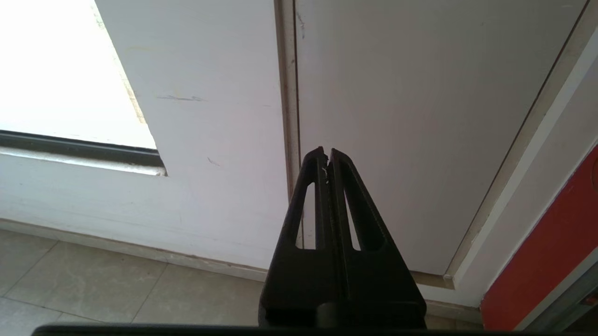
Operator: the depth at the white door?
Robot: 68.3 cm.
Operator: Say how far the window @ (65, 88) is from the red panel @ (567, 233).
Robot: Roughly 140.3 cm in a straight line.
